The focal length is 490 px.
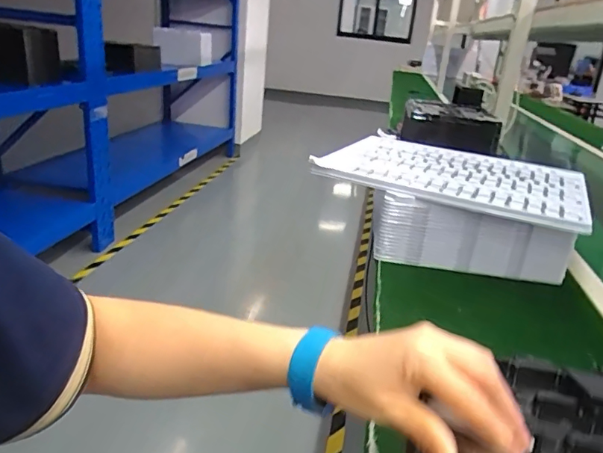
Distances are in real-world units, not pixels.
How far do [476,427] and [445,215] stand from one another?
46.7 centimetres

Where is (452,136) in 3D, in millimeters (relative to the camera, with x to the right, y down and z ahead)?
(372, -221, 1198)

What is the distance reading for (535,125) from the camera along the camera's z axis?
2.376 meters

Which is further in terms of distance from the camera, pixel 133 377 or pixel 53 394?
pixel 133 377

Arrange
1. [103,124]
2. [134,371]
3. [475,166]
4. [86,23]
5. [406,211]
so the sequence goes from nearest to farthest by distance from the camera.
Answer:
[134,371], [406,211], [475,166], [86,23], [103,124]

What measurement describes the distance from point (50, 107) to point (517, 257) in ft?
6.359

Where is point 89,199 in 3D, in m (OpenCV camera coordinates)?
(-0.948, -0.122, 2.228)

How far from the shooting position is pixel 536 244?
0.733 m

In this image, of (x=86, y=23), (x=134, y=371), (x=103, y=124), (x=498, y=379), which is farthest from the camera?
(x=103, y=124)

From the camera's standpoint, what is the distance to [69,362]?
34.1 cm

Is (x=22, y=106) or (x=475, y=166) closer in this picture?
(x=475, y=166)

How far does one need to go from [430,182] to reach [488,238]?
129 millimetres

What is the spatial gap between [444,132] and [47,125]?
5.426ft

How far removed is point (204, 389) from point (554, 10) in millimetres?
1195

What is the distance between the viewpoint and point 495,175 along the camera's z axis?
2.749 feet

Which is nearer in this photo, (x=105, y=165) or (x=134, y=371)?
(x=134, y=371)

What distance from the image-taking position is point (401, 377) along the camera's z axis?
12.06 inches

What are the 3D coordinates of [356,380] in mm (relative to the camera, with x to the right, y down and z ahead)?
(36, 99, 316)

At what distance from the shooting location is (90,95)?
202.5cm

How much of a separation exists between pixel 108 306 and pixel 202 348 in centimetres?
8.7

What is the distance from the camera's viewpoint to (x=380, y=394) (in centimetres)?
30.6

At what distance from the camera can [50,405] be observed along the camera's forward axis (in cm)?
33.1

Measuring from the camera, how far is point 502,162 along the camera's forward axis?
2.992ft
